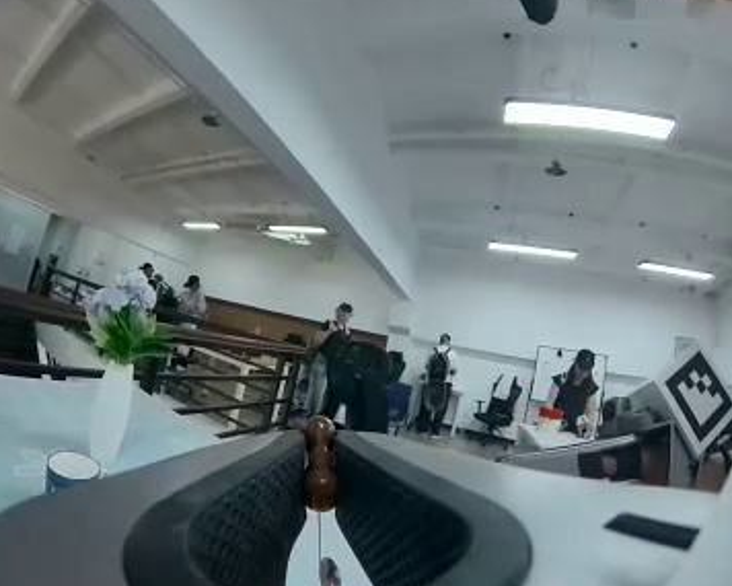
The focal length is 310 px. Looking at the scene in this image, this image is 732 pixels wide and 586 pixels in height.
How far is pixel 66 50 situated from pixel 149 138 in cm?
184.9

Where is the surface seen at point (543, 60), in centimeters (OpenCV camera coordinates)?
(157.5, -193.1, 213.1)

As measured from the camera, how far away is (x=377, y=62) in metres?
2.483

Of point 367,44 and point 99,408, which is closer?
point 99,408

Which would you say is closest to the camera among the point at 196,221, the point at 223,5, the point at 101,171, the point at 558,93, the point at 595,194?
the point at 223,5

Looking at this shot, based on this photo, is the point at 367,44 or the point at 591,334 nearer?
the point at 367,44

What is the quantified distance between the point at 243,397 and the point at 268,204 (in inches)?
153.05

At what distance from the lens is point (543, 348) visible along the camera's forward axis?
16.161 ft

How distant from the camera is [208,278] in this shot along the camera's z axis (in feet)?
19.143

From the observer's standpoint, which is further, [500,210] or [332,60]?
[500,210]

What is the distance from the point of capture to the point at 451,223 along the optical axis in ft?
15.862

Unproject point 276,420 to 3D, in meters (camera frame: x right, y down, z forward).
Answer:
(-0.684, 1.017, 2.292)

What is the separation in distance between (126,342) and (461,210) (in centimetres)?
472.2

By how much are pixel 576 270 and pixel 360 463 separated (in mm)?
6218

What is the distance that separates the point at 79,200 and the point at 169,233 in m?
1.943

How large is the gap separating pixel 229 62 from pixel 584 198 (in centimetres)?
431.1

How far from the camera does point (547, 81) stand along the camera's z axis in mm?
1796

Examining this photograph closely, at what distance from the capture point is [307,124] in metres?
1.883

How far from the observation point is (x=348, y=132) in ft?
7.977

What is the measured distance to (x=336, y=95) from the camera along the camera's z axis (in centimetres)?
215.9

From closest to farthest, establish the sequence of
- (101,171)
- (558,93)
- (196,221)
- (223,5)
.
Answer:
(223,5)
(558,93)
(101,171)
(196,221)

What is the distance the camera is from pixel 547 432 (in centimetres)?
218.3

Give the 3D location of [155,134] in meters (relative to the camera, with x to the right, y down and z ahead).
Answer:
(-3.110, -2.405, 3.695)
